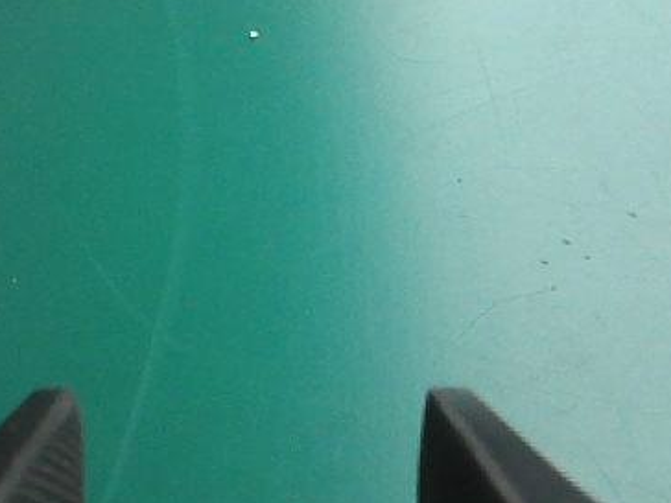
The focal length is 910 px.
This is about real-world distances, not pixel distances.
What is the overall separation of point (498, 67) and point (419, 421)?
0.192 m

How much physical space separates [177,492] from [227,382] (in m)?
0.049

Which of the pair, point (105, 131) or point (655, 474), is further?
point (105, 131)

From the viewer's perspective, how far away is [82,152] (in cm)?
46.9

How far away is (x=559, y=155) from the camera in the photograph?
0.419 metres

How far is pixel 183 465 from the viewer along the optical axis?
35.9cm

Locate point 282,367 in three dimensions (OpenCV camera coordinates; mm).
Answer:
(-22, 48, 377)

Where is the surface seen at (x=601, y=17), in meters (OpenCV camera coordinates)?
(0.132, -0.117, 0.467)

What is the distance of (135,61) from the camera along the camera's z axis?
503 mm

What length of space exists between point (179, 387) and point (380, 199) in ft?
0.409

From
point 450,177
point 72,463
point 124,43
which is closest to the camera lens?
point 72,463

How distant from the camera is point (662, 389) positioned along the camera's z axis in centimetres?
35.0

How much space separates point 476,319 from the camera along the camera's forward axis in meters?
0.377

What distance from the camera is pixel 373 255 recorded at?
0.403 m

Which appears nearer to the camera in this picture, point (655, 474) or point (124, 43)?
point (655, 474)

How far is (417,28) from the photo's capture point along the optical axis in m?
0.483

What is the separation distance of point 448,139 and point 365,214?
57mm

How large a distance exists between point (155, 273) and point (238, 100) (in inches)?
4.38

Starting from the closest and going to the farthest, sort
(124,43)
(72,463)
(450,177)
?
(72,463) → (450,177) → (124,43)

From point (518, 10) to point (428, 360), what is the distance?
208 millimetres

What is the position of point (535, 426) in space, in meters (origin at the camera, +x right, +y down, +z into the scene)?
(0.073, 0.064, 0.348)

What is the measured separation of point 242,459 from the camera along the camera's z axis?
357mm

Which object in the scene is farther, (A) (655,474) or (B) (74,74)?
(B) (74,74)
